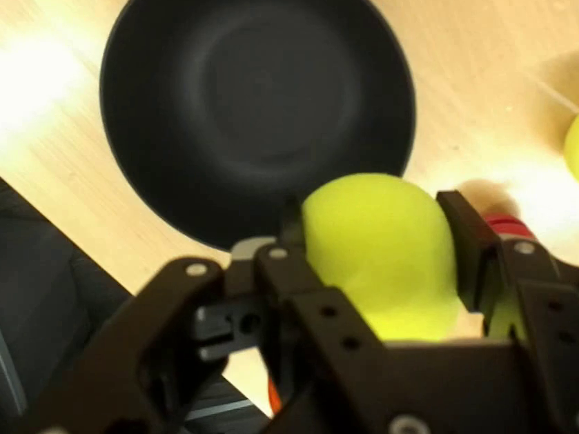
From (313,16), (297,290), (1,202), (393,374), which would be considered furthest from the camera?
(1,202)

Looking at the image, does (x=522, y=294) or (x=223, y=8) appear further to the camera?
(x=223, y=8)

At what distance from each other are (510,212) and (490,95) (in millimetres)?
81

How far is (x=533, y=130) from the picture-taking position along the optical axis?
314 mm

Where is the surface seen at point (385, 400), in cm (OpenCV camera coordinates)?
(1.3, 2.6, 7.1)

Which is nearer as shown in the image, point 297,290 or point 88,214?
point 297,290

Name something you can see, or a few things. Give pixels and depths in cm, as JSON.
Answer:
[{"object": "yellow-green ball", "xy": [381, 251], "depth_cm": 13.9}]

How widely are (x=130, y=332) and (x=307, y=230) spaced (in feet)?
0.221

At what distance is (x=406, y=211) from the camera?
0.476ft

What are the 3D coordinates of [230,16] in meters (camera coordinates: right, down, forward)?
(-0.035, -0.121, 0.305)

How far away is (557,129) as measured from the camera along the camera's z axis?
1.021 feet

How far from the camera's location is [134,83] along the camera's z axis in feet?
0.977

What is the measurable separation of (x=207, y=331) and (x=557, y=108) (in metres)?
0.281

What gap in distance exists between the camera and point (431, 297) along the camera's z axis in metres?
0.139

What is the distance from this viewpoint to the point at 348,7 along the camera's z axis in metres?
0.272

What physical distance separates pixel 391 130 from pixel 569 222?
14.5cm

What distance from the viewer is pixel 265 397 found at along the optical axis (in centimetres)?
44.3

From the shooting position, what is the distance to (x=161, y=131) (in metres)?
0.319
